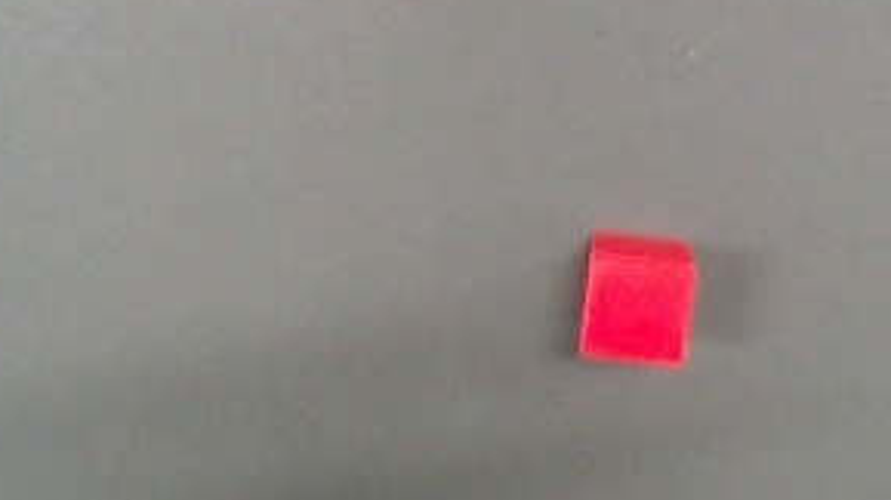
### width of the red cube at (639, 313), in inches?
1.4

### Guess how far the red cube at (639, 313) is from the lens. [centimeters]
40.8

